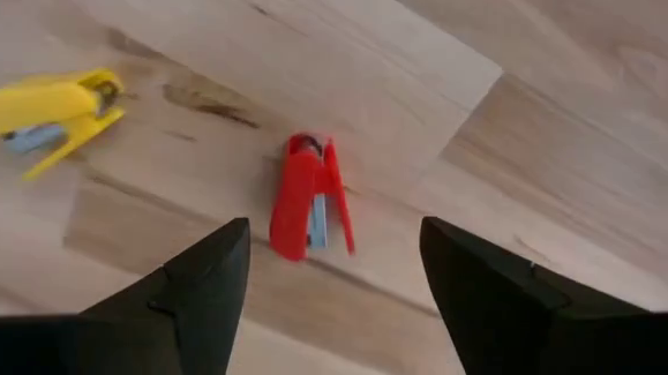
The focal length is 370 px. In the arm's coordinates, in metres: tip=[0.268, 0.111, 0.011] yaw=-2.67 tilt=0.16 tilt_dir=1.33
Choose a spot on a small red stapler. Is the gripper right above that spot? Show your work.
Small red stapler: at (310, 195)
Where the gripper would land: (343, 195)
Error right in the picture ≈ -0.011 m
Error up in the picture ≈ 0.003 m
Picture right, in the arm's axes = (cos(yaw), sin(yaw)) = (cos(-2.67), sin(-2.67)) = (-0.891, -0.454)
Picture up, in the arm's axes = (-sin(yaw), cos(yaw)) = (0.454, -0.891)
Move = error right · picture right + error up · picture up = -0.011 · (-0.891, -0.454) + 0.003 · (0.454, -0.891) = (0.011, 0.002) m
New position = tip + move = (0.268, 0.111) + (0.011, 0.002) = (0.279, 0.113) m
Length of the move = √(0.011² + 0.002²) = 0.011 m
Lined up (within 0.02 m)? 0.011 < 0.02, so yes
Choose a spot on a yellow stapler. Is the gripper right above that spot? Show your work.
Yellow stapler: at (39, 115)
Where the gripper would land: (343, 195)
Error right in the picture ≈ -0.091 m
Error up in the picture ≈ 0.029 m
Picture right, in the arm's axes = (cos(yaw), sin(yaw)) = (cos(-2.67), sin(-2.67)) = (-0.891, -0.454)
Picture up, in the arm's axes = (-sin(yaw), cos(yaw)) = (0.454, -0.891)
Move = error right · picture right + error up · picture up = -0.091 · (-0.891, -0.454) + 0.029 · (0.454, -0.891) = (0.094, 0.015) m
New position = tip + move = (0.268, 0.111) + (0.094, 0.015) = (0.362, 0.126) m
Length of the move = √(0.094² + 0.015²) = 0.095 m
Lined up (within 0.02 m)? 0.095 ≥ 0.02, so no
